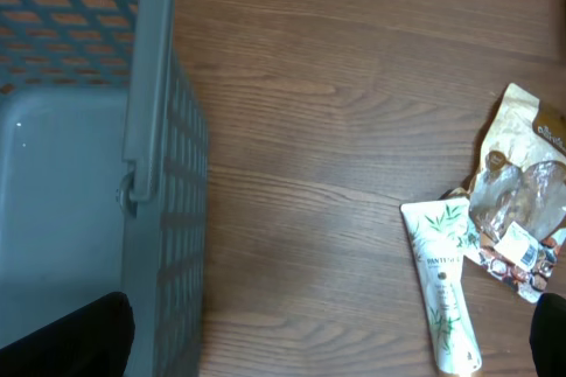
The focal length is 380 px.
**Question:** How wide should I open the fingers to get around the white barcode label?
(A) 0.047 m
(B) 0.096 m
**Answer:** (A) 0.047 m

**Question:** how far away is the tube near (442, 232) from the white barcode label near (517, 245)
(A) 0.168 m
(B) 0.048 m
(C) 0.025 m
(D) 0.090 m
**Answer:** (D) 0.090 m

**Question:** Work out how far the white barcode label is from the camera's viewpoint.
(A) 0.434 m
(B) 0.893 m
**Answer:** (A) 0.434 m

